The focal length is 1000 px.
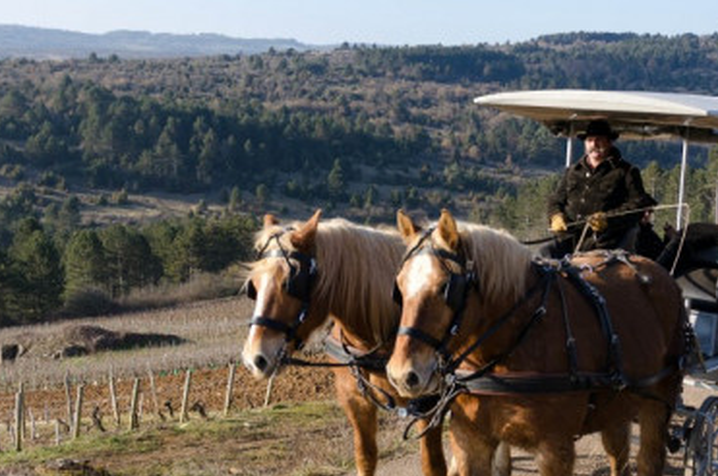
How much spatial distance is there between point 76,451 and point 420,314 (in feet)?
26.2

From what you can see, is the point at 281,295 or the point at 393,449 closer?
the point at 281,295

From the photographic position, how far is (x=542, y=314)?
6.05 meters

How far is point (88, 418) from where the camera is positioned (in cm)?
1873

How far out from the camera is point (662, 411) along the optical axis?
7255 mm

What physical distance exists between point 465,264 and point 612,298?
172 cm

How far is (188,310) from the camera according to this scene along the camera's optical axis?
51.3m

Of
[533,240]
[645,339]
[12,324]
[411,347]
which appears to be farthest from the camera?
[12,324]

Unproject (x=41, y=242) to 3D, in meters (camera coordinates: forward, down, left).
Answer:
(51.50, 0.26, 16.49)

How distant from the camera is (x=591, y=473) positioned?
29.8 feet

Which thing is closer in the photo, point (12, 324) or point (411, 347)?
point (411, 347)

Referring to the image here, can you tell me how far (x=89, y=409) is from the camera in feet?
70.6

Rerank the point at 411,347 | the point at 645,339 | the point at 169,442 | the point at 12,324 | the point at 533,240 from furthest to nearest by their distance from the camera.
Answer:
the point at 12,324, the point at 169,442, the point at 533,240, the point at 645,339, the point at 411,347

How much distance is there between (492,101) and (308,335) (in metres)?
4.10

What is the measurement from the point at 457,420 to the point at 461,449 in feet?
0.65

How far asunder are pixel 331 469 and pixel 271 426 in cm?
359

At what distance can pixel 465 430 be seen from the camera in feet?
19.9

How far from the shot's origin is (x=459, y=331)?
18.7ft

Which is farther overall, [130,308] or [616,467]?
[130,308]

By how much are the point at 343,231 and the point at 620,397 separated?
2.19 m

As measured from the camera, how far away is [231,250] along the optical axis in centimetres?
6124

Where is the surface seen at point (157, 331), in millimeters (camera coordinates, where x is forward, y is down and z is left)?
(40284, 3823, 8188)

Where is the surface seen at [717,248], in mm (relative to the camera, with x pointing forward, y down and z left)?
(9333, 102, -3336)
